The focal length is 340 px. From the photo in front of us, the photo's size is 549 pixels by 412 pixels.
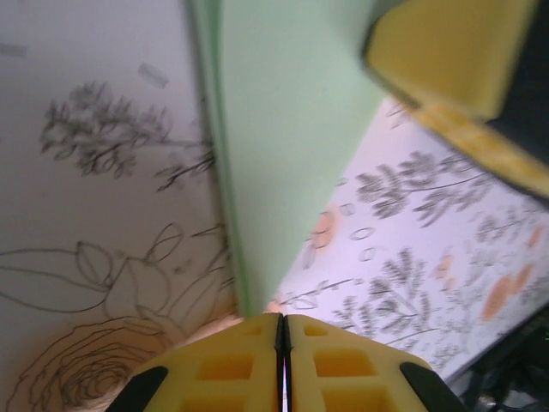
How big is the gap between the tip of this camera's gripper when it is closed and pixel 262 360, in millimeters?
28

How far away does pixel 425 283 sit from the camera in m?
0.169

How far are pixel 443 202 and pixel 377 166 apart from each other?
55 millimetres

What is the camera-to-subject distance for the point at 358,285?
0.135 metres

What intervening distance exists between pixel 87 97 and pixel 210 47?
0.090ft

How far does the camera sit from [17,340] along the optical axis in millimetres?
69

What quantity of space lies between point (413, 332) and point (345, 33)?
6.13 inches

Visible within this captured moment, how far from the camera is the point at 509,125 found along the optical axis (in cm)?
7.0

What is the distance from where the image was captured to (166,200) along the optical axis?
7.8 centimetres

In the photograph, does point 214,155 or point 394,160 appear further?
point 394,160

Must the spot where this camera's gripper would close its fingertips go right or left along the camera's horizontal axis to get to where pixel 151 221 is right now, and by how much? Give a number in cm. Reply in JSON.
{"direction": "left", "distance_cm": 3.1}

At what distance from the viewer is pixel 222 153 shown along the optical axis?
0.082 m

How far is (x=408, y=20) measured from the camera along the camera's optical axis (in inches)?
3.34

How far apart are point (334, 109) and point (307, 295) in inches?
2.51

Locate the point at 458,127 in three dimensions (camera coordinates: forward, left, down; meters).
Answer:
(0.089, -0.048, -0.021)

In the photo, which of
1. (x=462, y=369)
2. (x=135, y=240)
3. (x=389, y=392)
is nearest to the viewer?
(x=389, y=392)

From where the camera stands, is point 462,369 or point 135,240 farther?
point 462,369

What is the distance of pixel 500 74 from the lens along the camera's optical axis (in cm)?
6.9

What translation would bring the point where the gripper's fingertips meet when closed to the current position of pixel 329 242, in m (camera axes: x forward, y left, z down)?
(0.022, -0.016, -0.022)

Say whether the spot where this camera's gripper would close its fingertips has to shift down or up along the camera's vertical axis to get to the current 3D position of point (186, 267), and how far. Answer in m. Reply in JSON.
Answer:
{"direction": "up", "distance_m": 0.019}

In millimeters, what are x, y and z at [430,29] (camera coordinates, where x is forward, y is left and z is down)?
(80, -37, -43)

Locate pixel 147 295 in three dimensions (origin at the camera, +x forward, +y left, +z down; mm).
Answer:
(83, 33, 22)

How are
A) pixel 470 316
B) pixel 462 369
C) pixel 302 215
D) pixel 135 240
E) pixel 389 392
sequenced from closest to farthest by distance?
pixel 389 392, pixel 135 240, pixel 302 215, pixel 470 316, pixel 462 369

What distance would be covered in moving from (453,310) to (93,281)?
0.201 metres

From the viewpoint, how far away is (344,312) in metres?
0.135

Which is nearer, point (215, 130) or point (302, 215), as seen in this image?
point (215, 130)
